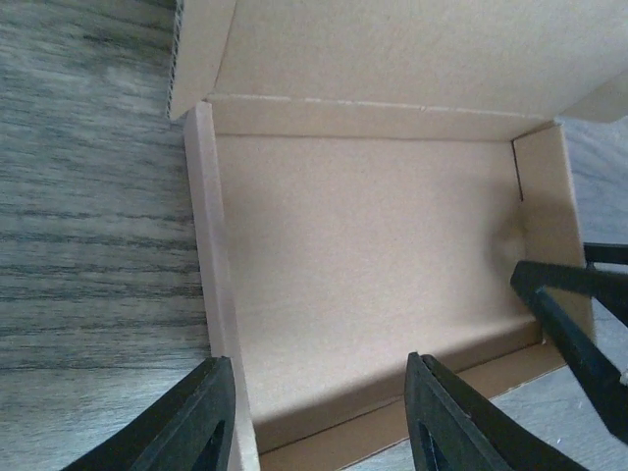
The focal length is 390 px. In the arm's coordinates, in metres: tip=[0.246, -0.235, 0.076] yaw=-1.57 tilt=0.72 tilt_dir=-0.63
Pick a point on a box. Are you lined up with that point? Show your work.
Box: pixel (376, 149)
Where the gripper would land, going straight down: (244, 344)
Offset right in the image ≈ 0.066 m
Offset up in the image ≈ 0.090 m
Image right, in the arm's axes = (cos(yaw), sin(yaw)) = (cos(-1.57), sin(-1.57)) = (0.001, -1.000)
Image up, in the arm's axes = (-sin(yaw), cos(yaw)) = (1.000, 0.001)
Move = offset right × image right + offset up × image up = 0.066 × (0.001, -1.000) + 0.090 × (1.000, 0.001) = (0.090, -0.066) m
Target = tip + move = (0.246, -0.235) + (0.090, -0.066) = (0.336, -0.301) m
Length of the move = √(0.090² + (-0.066)²) = 0.112 m
Lined up (within 0.02 m)? 0.112 ≥ 0.02, so no
